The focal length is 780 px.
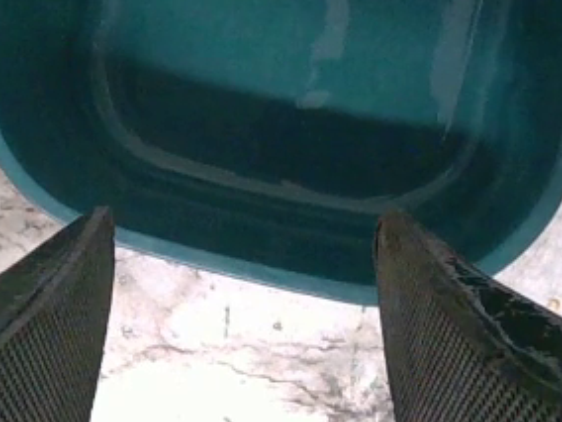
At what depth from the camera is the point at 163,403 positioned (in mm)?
287

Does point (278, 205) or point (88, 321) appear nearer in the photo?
point (88, 321)

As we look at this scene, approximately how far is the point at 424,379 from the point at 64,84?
180 mm

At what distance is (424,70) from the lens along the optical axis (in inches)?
10.08

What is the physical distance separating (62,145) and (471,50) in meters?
0.135

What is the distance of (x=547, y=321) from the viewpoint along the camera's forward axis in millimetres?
95

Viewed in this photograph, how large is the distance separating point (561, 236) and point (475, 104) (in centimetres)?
5.3

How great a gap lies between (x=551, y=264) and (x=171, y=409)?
14.2cm

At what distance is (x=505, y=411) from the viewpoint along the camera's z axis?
77mm

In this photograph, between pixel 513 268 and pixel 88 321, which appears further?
pixel 513 268

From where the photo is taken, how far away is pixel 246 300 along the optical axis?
0.278 m

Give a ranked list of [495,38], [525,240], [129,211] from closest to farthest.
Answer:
[525,240] < [129,211] < [495,38]

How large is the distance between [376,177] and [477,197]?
3.4cm

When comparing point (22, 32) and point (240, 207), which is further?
point (240, 207)

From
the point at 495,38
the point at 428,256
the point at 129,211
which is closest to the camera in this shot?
the point at 428,256

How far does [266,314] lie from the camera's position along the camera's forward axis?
0.278 m

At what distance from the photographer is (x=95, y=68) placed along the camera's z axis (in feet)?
0.864

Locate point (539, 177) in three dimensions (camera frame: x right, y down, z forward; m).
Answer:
(0.068, -0.009, 0.206)

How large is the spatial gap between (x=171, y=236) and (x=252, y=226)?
0.035 meters

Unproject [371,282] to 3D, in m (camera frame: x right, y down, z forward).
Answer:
(0.024, 0.018, 0.208)

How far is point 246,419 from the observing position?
28.5 cm

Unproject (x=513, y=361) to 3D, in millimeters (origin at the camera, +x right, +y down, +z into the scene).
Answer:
(24, 15, 82)

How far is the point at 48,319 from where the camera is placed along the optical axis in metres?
0.103
